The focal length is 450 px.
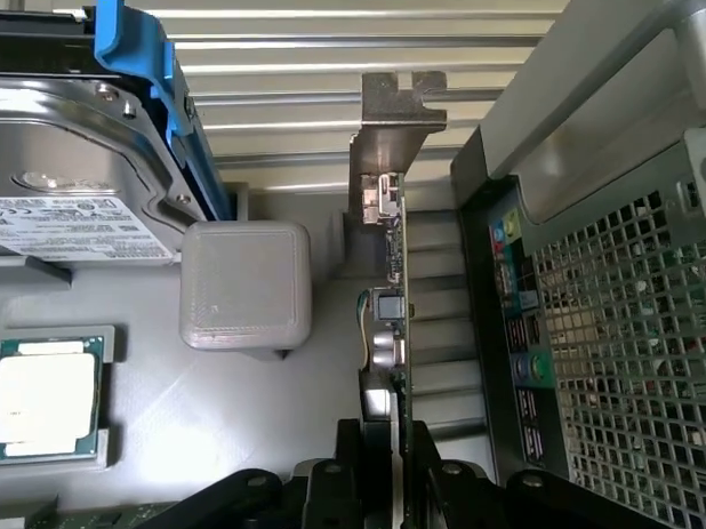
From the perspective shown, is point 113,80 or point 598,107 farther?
point 598,107

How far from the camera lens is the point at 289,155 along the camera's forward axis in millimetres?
262

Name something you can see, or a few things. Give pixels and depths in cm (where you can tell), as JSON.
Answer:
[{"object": "graphics card", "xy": [391, 285]}, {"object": "gpu", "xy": [393, 262]}, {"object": "computer case", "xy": [624, 366], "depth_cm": 15.1}]

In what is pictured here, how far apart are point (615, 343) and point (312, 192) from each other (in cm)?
16.7

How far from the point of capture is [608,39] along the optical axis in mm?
132

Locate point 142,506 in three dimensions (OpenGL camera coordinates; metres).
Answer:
(-0.096, -0.110, -0.200)

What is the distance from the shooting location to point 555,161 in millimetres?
185

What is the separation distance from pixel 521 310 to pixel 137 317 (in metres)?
0.188

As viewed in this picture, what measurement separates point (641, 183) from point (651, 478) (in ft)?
0.306

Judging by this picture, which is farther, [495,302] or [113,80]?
[495,302]

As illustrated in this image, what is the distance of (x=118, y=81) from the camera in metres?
0.095

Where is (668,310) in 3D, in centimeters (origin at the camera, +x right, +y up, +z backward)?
(9.3, -1.3, -13.2)

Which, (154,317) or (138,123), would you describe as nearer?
(138,123)

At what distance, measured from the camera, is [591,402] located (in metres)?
0.169

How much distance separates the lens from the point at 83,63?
0.306 ft

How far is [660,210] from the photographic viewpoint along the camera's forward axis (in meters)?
0.132

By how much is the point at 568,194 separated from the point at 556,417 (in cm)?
9.5

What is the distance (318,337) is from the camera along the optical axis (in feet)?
0.764
